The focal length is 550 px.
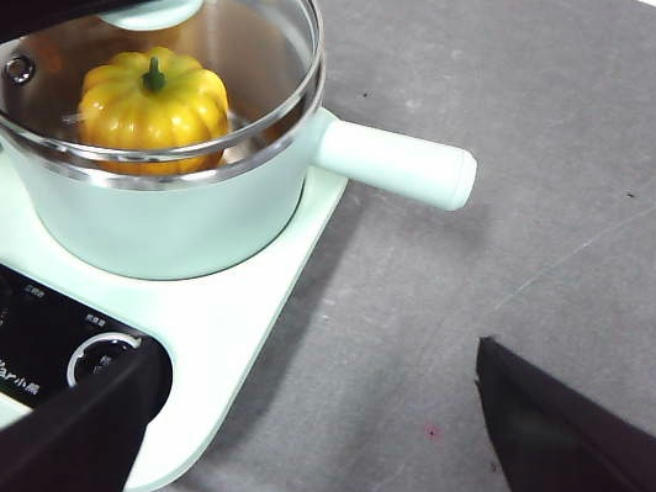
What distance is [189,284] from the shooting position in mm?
289

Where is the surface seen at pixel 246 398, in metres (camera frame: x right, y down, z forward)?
(-0.047, 0.087, 0.319)

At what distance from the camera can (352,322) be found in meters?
0.354

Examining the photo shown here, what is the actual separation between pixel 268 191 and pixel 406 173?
0.227 ft

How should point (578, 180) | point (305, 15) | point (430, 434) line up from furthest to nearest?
point (578, 180)
point (430, 434)
point (305, 15)

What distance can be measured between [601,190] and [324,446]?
11.76 inches

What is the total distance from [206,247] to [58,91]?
0.364ft

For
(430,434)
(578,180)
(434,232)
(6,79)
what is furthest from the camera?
(578,180)

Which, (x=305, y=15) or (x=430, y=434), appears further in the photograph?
(x=430, y=434)

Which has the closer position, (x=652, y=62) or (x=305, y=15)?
(x=305, y=15)

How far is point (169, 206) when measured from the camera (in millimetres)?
234

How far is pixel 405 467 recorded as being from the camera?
312 millimetres

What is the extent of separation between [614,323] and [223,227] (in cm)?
27.6

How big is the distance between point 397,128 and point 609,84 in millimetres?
223

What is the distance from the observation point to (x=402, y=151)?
274 mm

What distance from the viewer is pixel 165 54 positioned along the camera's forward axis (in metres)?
0.299

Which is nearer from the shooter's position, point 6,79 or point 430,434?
point 6,79

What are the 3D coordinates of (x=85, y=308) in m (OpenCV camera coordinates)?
(-0.119, 0.031, 0.272)

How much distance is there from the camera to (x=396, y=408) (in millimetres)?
329

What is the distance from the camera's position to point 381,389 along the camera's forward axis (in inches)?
13.14

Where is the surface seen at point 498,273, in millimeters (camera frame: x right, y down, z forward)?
(118, 19, 390)

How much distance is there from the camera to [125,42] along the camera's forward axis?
0.300 m

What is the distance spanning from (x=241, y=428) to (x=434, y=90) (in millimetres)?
324
